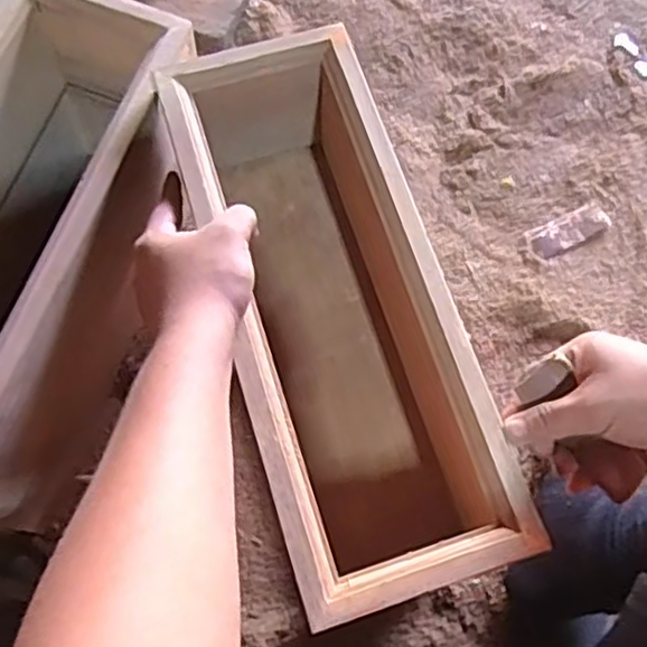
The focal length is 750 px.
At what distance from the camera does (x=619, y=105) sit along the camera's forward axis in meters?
0.859

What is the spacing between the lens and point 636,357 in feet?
1.390

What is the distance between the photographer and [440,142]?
2.719 ft

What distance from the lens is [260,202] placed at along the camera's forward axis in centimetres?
62.5

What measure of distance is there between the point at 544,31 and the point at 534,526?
659mm

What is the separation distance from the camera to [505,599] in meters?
0.662

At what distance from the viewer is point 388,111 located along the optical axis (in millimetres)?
826

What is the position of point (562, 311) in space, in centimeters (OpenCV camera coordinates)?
(24.8, -1.2, 77.0)

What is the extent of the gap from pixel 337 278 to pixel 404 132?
29.2 centimetres

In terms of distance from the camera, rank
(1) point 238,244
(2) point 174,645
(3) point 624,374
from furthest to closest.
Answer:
(1) point 238,244, (3) point 624,374, (2) point 174,645

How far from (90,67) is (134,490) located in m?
0.421

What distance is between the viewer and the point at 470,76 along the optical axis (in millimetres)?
856

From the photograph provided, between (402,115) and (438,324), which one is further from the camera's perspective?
(402,115)

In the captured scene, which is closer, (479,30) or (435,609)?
(435,609)

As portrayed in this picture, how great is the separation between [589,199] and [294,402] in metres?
0.436

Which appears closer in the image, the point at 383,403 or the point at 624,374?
the point at 624,374

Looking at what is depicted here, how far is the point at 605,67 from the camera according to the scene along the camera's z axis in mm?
865

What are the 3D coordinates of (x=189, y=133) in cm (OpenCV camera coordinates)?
(-9.2, -13.1, 51.6)

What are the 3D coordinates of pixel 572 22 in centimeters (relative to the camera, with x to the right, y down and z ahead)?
(29.8, -36.0, 88.7)

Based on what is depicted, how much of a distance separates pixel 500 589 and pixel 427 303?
0.323 m

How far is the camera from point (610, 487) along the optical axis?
458mm

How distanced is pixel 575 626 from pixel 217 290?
15.91 inches

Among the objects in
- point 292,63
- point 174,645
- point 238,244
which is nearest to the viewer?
point 174,645
